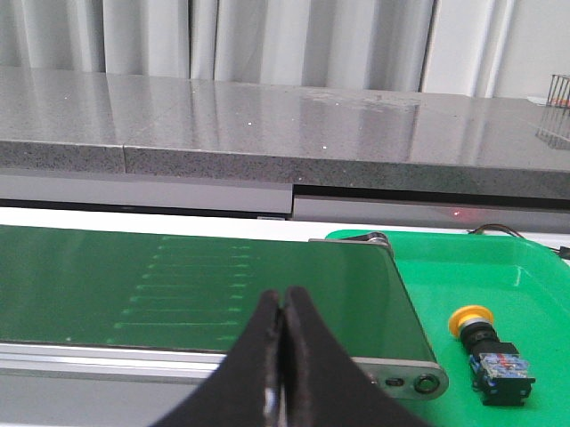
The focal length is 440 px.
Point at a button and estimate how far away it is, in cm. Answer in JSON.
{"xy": [489, 345], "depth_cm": 34.9}
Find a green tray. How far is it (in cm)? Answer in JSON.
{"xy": [534, 277], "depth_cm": 49.5}
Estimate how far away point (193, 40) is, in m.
1.097
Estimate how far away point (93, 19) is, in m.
1.086
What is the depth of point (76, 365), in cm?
27.6
